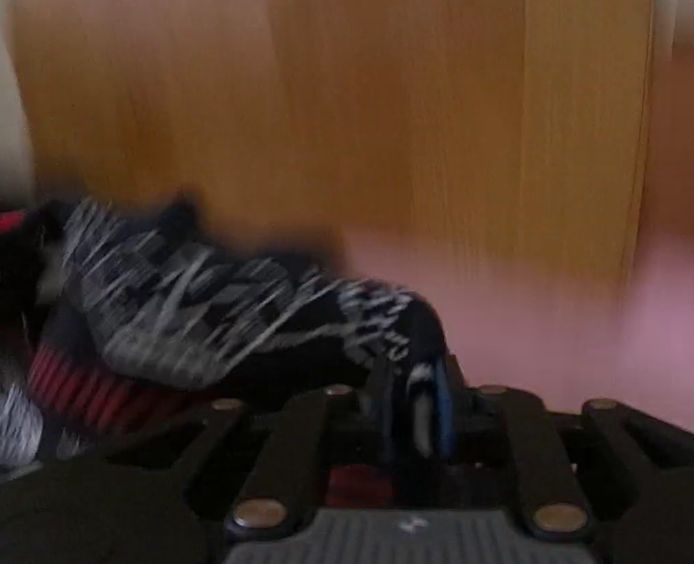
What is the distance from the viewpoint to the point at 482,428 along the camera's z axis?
0.089 m

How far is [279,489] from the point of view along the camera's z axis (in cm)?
6.4

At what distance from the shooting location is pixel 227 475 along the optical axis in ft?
0.247

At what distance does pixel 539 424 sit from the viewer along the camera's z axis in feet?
0.262

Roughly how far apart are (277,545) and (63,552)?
2.7 cm

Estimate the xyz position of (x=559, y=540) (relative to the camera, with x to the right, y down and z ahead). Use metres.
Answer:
(0.024, 0.031, 0.050)

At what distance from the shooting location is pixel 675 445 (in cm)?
6.6

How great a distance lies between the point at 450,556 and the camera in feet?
0.161

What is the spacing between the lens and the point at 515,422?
0.266 ft

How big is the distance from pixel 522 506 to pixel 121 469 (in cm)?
5.6

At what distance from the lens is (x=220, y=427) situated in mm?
83

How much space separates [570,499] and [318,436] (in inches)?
1.61

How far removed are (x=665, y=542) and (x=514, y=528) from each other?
1.8 centimetres

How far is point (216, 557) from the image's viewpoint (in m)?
0.052

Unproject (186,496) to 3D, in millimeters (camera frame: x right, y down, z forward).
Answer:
(-23, 29, 62)

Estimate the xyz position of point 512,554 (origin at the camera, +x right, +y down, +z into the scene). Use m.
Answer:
(0.017, 0.031, 0.048)
